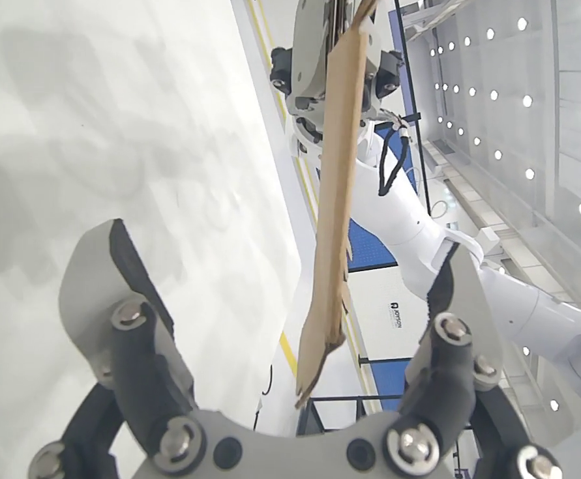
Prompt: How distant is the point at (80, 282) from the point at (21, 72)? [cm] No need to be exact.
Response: Approx. 19 cm

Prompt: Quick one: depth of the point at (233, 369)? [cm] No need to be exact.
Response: Approx. 39 cm

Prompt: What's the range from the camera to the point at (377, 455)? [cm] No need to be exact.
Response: Approx. 6 cm

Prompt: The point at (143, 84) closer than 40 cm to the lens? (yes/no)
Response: Yes

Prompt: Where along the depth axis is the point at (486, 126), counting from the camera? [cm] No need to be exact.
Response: Approx. 541 cm

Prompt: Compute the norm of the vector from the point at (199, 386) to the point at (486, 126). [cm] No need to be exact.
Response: Approx. 662 cm

